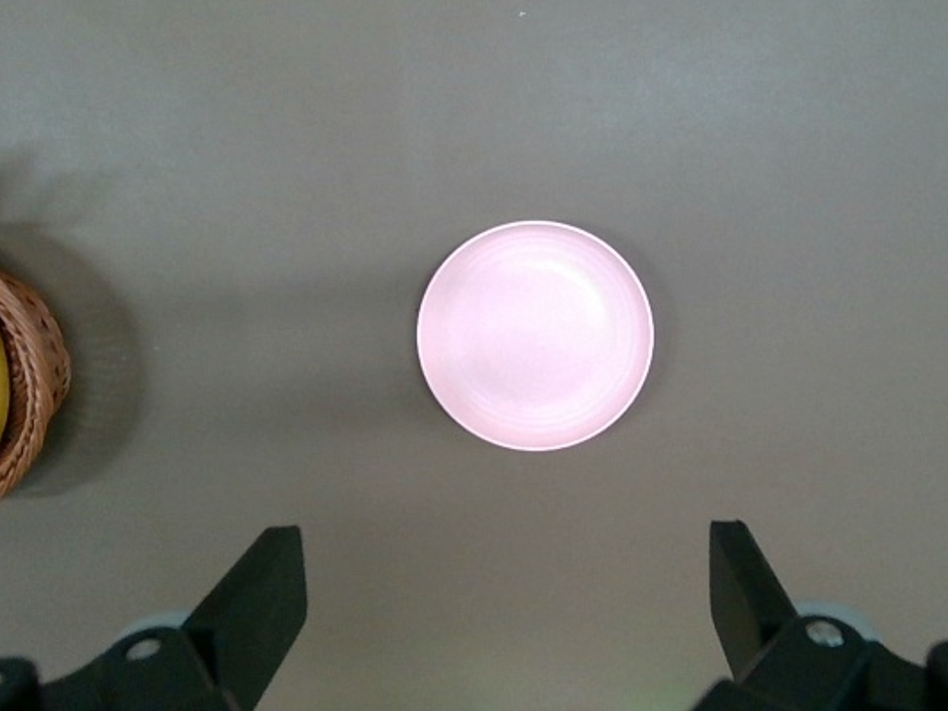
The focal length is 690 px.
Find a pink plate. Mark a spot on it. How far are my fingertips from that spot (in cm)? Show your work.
Where the fingertips would meet: at (507, 537), depth ≈ 16.4 cm
Pink plate: at (537, 339), depth ≈ 59.1 cm
Ahead = object depth − fingertip depth = 59.1 − 16.4 = 42.7 cm
Right of the fingertips ≈ -0.3 cm
Down from the fingertips ≈ -1.4 cm
Total distance = √(ahead² + right² + down²) = √(42.7² + (-0.3)² + (-1.4)²) = 42.7 cm
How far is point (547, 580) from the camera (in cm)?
63.6
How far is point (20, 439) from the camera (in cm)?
55.6
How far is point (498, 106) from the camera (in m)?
0.570
